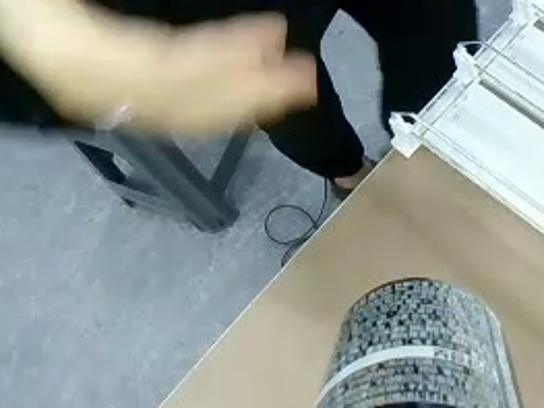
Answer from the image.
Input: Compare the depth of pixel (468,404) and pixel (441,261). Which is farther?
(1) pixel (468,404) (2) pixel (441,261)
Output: (2)
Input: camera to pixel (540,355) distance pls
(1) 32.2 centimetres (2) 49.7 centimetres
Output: (2)
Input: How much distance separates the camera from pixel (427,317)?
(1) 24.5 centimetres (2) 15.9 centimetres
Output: (2)
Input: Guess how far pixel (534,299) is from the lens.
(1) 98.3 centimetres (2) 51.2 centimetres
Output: (2)
